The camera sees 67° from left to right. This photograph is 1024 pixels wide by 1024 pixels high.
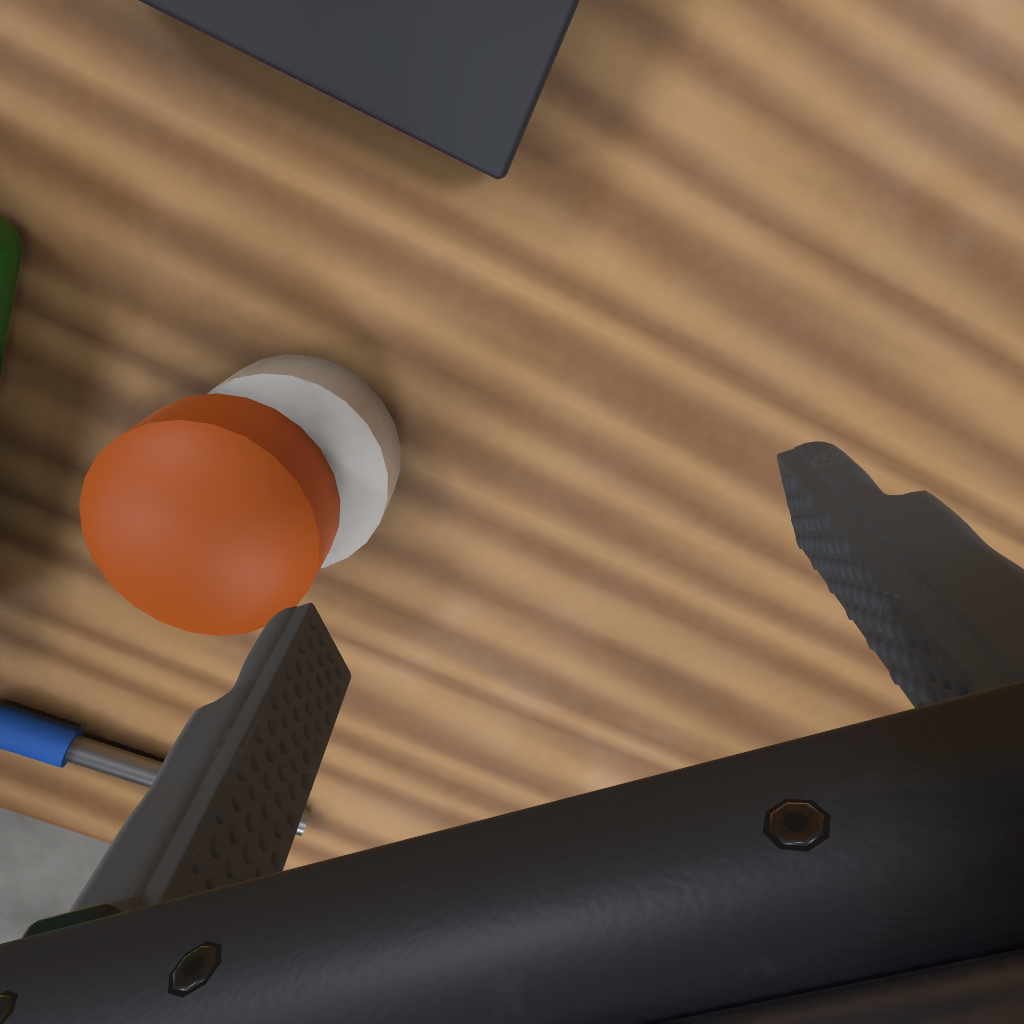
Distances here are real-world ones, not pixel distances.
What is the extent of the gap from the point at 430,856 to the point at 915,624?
0.063 metres

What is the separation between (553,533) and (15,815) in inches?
62.38

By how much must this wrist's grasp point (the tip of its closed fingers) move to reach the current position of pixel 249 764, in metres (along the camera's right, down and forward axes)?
(-0.048, 0.027, -0.035)

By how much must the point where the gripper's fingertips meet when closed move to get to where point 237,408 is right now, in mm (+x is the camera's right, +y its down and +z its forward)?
(-92, -44, 83)

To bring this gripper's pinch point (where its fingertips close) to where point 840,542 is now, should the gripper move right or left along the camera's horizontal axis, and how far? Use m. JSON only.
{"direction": "right", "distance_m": 0.041}

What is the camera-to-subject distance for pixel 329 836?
1.235 feet

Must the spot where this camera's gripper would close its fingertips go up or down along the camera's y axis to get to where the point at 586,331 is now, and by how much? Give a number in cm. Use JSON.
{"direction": "up", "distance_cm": 7.6}

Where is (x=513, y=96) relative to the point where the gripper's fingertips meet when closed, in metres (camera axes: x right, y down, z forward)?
(-0.007, -0.125, 0.054)

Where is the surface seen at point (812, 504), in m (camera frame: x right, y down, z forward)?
(0.049, -0.001, 0.127)

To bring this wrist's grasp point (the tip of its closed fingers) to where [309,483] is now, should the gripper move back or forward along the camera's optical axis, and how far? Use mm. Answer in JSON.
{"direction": "forward", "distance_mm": 82}

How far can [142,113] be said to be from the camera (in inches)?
9.75

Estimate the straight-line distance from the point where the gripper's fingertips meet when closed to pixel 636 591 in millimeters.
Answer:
167

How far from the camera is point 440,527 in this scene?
12.03 inches

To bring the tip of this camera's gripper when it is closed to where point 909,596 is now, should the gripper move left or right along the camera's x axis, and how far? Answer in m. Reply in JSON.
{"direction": "right", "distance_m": 0.042}

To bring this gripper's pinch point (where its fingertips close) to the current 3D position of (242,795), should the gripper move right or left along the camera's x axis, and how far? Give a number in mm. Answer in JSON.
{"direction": "left", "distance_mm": 48}

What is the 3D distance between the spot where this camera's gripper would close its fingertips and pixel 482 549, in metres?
0.155

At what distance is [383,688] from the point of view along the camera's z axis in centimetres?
33.9

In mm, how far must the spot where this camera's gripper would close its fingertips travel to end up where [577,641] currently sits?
177

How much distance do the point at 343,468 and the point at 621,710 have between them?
168 mm

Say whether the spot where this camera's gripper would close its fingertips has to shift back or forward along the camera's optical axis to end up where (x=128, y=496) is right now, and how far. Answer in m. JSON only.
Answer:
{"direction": "forward", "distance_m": 0.069}
